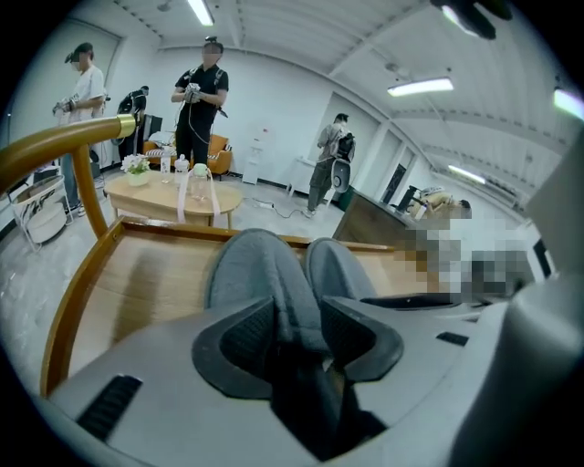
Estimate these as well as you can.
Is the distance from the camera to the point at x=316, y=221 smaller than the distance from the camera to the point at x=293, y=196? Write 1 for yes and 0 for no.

1

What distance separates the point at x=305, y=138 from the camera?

about 2.6 m

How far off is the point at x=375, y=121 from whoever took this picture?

about 2.6 m

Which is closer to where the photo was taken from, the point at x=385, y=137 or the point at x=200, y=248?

the point at x=200, y=248

